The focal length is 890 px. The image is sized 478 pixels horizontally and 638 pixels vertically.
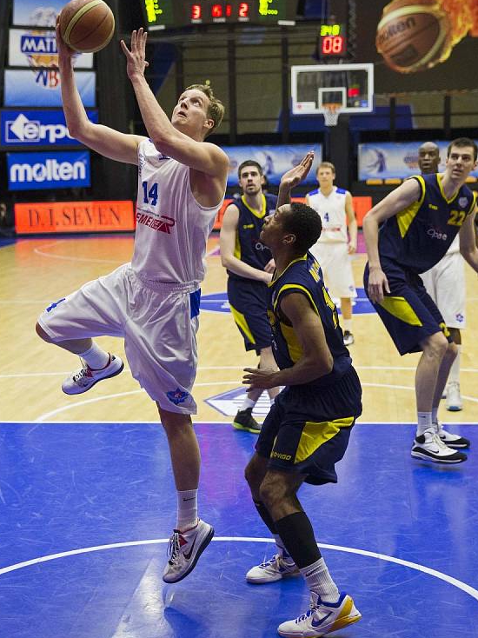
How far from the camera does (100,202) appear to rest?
23538 mm

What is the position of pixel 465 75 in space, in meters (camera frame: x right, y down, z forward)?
(5.69, -6.13, 22.34)

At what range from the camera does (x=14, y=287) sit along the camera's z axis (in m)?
13.8

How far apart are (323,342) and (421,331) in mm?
2228

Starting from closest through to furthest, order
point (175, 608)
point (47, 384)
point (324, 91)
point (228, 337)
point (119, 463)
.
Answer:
point (175, 608)
point (119, 463)
point (47, 384)
point (228, 337)
point (324, 91)

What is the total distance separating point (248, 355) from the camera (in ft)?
29.4

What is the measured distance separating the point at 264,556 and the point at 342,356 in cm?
116

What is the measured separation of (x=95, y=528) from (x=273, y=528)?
1.11m

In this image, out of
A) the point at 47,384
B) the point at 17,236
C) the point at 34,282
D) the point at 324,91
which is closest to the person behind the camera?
the point at 47,384

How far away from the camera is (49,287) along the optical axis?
541 inches

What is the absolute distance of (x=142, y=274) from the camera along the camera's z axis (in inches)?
161

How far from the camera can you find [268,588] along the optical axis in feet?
13.0

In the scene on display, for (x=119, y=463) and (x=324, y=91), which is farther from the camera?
(x=324, y=91)

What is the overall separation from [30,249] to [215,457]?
15.2 m

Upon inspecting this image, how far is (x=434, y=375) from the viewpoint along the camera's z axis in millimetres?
5598

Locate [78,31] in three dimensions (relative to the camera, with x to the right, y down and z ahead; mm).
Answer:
(-722, -1293, 3989)

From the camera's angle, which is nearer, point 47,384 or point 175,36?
point 47,384

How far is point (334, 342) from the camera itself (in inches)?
145

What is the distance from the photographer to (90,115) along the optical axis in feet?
74.6

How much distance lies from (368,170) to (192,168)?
1980 centimetres

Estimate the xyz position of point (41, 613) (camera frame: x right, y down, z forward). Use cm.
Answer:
(-82, 122, 369)

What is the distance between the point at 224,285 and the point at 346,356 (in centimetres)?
1019
